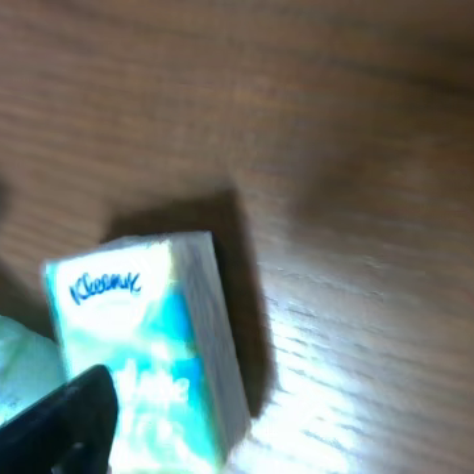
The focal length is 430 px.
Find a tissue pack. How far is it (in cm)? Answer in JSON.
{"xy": [133, 291], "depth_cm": 13.0}
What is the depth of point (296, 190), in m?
0.14
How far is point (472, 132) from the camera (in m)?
0.12
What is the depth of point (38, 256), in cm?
17.6
